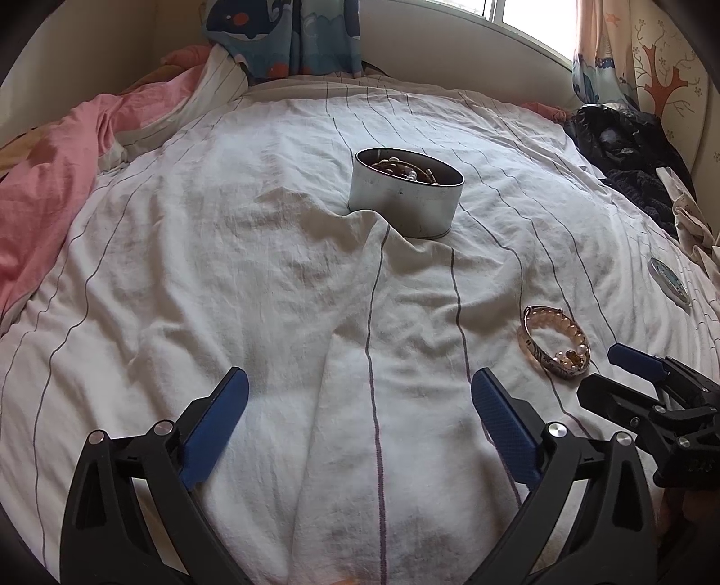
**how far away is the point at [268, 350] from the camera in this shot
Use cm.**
12.4 cm

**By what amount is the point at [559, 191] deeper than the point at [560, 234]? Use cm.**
9.2 cm

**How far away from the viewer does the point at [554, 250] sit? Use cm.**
20.4 cm

